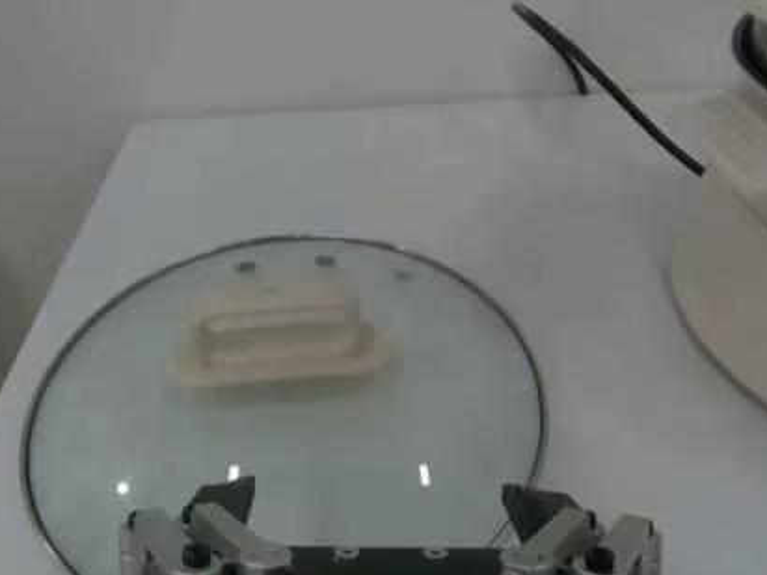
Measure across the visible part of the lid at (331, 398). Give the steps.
True span ≈ 28.4 cm
Opposite edges: (23, 447), (534, 366)
Apparent span = √((534 - 23)² + (447 - 366)²) = 517 px
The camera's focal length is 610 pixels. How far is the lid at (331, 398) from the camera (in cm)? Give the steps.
Distance from the camera = focal length × true span / apparent span = 610 × 28.4 / 517 = 33.5 cm
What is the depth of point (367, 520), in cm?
28.7
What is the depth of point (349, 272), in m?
0.41
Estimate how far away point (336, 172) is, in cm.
52.5
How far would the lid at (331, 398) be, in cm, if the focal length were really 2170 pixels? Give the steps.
Distance from the camera = focal length × true span / apparent span = 2170 × 28.4 / 517 = 119.2 cm
